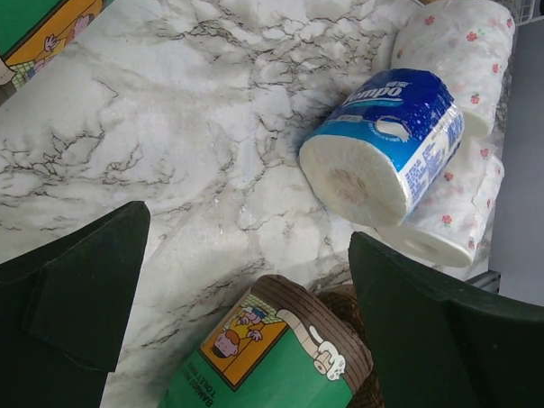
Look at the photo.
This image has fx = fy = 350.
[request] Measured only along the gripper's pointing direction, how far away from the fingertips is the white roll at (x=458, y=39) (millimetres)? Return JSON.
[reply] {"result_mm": 246}
